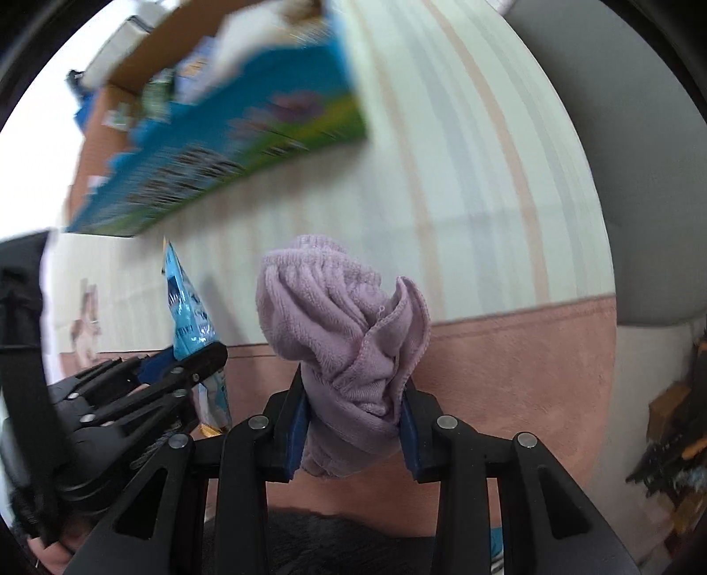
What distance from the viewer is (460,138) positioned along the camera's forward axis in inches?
6.20

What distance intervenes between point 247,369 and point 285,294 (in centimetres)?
15.2

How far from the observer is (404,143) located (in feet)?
0.552

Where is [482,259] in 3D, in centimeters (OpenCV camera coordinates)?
(8.2, -2.4, 16.0)

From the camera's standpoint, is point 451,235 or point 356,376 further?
point 451,235

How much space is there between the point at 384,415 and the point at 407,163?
15.6 centimetres

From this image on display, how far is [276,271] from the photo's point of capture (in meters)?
0.089

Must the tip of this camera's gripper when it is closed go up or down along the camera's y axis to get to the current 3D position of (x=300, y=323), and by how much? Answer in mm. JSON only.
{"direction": "up", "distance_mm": 28}

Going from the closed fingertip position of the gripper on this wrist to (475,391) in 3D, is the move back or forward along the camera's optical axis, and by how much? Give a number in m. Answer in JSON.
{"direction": "forward", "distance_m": 0.035}

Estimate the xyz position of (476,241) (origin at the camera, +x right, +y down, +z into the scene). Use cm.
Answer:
(7.9, -3.6, 16.1)

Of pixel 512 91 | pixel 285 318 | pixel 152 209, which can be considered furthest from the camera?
pixel 152 209

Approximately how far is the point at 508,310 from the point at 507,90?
0.173 m

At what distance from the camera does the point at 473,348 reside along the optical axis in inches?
6.48

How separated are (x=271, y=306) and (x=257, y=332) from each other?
12.9 cm

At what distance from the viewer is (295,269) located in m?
0.089

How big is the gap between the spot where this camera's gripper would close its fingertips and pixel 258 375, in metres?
0.115

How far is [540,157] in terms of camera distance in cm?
14.2

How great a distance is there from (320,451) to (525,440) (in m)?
0.081

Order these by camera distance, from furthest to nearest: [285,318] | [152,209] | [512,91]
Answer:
[152,209] → [512,91] → [285,318]

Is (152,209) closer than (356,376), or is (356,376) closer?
(356,376)

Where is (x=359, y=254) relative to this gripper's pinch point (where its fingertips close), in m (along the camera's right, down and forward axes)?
(0.002, -0.065, 0.052)

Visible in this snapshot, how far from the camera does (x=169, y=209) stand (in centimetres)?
21.2

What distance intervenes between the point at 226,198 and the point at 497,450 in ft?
0.819

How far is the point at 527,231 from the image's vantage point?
151 millimetres

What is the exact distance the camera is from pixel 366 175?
0.580 ft

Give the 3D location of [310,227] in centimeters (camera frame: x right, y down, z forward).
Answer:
(-3.1, -5.0, 18.9)
